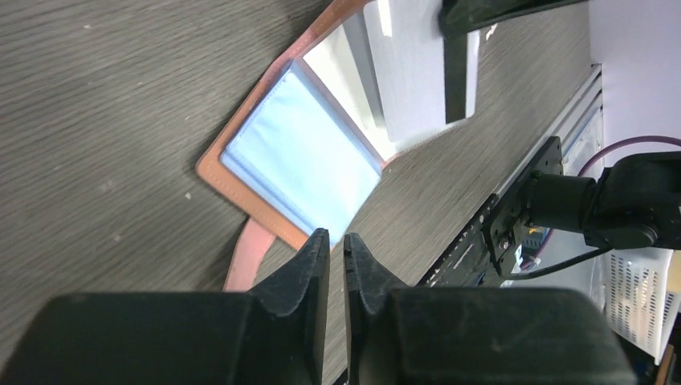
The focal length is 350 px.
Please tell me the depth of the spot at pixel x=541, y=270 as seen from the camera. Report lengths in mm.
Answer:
Around 374 mm.
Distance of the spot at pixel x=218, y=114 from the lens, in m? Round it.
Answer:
Around 0.17 m.
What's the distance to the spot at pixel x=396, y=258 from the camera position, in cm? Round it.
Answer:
Around 28 cm.
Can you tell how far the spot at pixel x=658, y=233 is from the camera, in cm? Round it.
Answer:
Around 30 cm.
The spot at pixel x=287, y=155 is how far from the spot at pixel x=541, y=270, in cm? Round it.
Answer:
Around 33 cm.
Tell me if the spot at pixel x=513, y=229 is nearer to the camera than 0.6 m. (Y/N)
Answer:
Y.
